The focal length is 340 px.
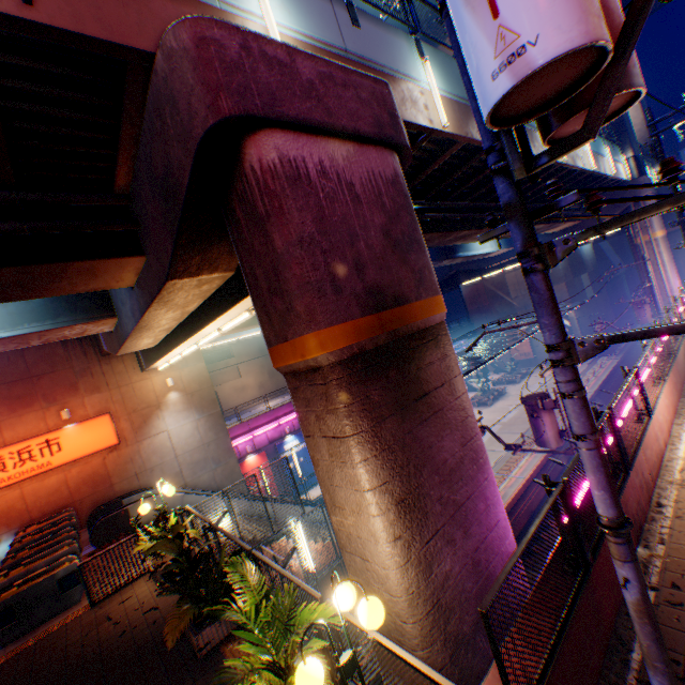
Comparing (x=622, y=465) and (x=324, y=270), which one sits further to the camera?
(x=622, y=465)

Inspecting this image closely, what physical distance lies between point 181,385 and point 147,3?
57.5 ft

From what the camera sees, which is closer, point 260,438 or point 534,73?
point 534,73

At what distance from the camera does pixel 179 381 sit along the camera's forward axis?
761 inches

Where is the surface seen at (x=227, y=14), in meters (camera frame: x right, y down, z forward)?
(-1.85, -5.26, 5.49)

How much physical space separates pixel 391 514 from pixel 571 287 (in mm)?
44343

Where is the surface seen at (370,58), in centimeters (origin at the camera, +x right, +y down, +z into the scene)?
(64, -637, 768)

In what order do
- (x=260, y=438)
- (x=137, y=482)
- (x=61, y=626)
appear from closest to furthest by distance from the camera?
(x=61, y=626) → (x=137, y=482) → (x=260, y=438)

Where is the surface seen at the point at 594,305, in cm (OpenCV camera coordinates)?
(3238, -474, 4400)

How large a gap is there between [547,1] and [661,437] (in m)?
9.80

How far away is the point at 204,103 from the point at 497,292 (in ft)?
150

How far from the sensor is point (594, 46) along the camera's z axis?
2.08m

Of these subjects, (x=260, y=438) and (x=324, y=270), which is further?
(x=260, y=438)

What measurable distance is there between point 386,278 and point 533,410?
825 cm

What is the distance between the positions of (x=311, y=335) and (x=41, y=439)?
17363 millimetres

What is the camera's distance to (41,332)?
10.3 m

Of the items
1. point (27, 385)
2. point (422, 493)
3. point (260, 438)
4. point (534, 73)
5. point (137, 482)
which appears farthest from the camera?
point (260, 438)

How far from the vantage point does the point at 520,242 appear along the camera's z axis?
3.25 m

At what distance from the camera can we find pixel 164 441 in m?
18.3

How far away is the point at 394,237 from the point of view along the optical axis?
586 centimetres

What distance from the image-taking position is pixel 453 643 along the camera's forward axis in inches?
198

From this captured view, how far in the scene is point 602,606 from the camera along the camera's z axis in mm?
4551

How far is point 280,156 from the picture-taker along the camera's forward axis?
4684mm
